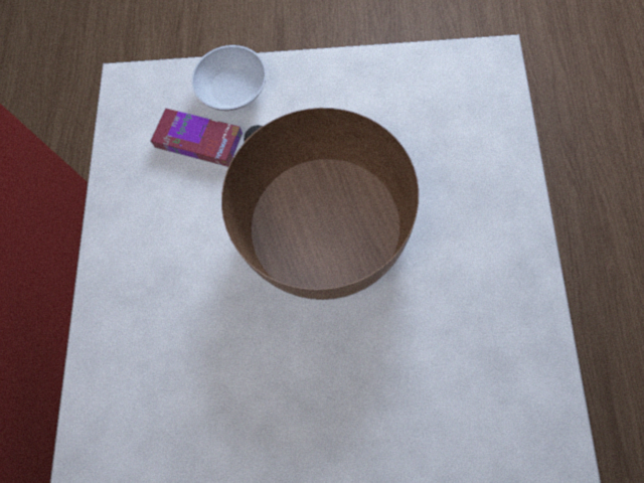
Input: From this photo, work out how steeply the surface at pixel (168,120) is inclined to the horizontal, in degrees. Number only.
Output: 0
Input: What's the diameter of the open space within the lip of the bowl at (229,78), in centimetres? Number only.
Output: 11.0
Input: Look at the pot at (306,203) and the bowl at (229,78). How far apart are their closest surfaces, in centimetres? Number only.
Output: 10.3
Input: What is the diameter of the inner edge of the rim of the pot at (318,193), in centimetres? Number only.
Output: 24.1
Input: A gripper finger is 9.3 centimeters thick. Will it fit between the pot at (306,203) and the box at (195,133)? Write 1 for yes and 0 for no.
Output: 0
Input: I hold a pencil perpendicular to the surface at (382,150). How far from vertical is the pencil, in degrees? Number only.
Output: 84
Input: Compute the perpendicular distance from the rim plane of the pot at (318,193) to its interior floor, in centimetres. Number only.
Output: 11.2
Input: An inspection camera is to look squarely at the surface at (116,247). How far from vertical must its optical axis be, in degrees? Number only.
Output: 0
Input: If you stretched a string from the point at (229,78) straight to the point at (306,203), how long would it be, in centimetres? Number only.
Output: 24.9
